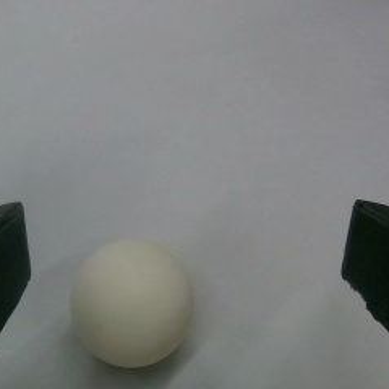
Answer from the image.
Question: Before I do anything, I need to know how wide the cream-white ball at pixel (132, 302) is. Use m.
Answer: 0.038 meters

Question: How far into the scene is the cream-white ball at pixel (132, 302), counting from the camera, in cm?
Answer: 10.1 centimeters

